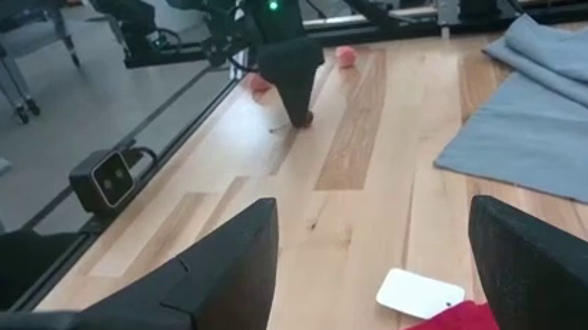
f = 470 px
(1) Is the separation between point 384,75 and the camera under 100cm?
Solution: Yes
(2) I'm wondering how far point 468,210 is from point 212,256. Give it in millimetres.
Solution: I'd say 315mm.
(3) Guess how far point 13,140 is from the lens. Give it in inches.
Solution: Roughly 120.5in from the viewpoint.
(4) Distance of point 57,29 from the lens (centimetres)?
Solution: Approximately 382.0cm.
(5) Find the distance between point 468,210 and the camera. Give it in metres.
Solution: Looks like 0.354m.
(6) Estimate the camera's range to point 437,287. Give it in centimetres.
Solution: The camera is 29.6cm from point 437,287.
